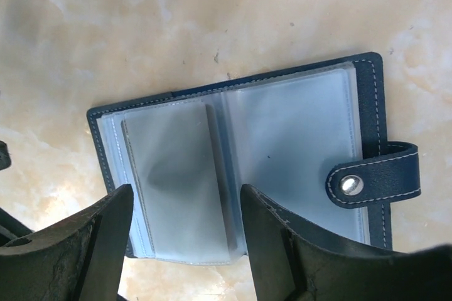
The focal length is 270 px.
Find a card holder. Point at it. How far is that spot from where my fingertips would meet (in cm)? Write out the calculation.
Where the fingertips would meet: at (186, 189), depth ≈ 14.9 cm
Card holder: at (262, 130), depth ≈ 13.8 cm
Ahead = object depth − fingertip depth = 13.8 − 14.9 = -1.1 cm
Right of the fingertips ≈ 3.9 cm
Down from the fingertips ≈ -3.2 cm
Total distance = √(ahead² + right² + down²) = √((-1.1)² + 3.9² + (-3.2)²) = 5.2 cm
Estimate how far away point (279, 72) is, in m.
0.14
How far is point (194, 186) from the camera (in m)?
0.15
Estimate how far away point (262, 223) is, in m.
0.11
